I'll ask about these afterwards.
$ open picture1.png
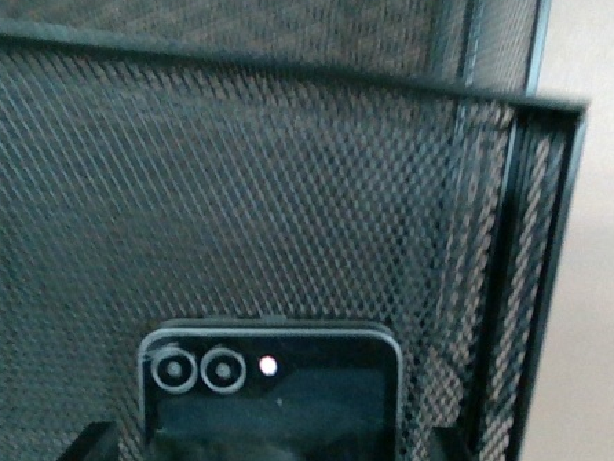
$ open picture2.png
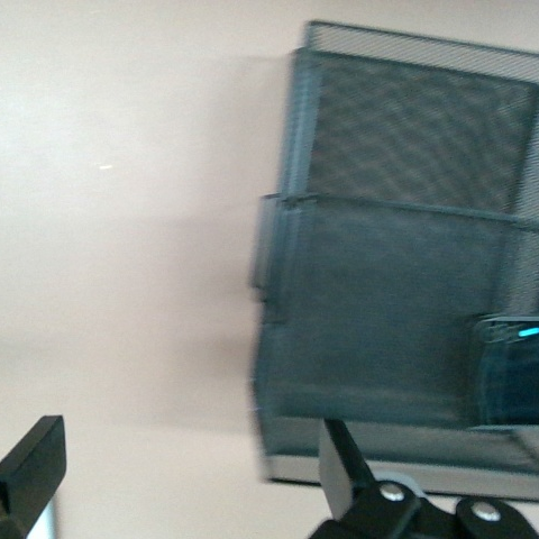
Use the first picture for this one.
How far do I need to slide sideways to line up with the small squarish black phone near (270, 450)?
Left by 0.1 cm
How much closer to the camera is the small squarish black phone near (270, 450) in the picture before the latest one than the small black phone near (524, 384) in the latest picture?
16.4 cm
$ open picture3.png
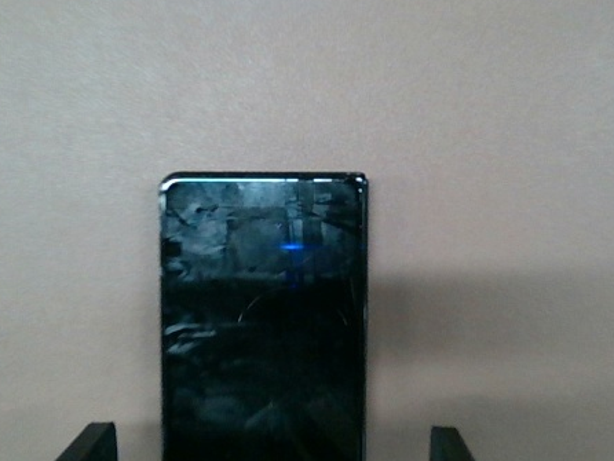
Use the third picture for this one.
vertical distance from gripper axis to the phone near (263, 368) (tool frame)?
Up by 1.6 cm
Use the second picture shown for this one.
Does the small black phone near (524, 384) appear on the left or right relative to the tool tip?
Right
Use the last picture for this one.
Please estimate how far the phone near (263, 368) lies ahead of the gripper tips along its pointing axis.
Roughly 2.0 cm
